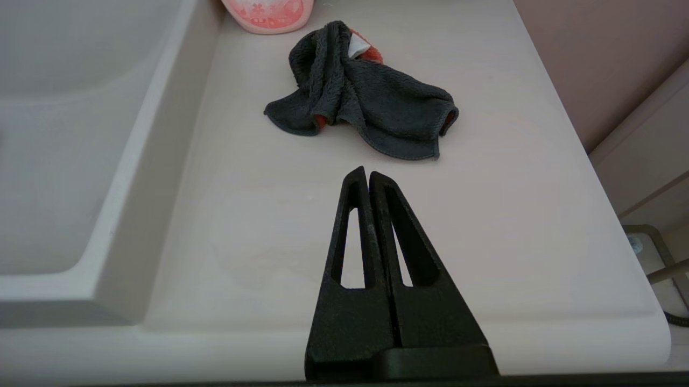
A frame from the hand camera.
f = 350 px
- How far from the camera would you say point 488,279 is? Roughly is fine. Say it as you would aloud.
- Ten inches.
- Point 253,301 — depth? Roughly is fine. Say it as you would aloud.
- Ten inches.
- Let me know the depth of point 236,265. Roughly is fine. Say it as you would aloud.
- Eleven inches.
- does point 600,137 sit closer to the lens than point 317,160 does
Write 1 for yes and 0 for no.
- 0
- What's the depth to point 288,173? Roughly is fine. Say it as you would aloud.
- Twelve inches.
- Please report the distance between the lens and point 204,238. Roughly is fine. Say it as you would aloud.
- Eleven inches.
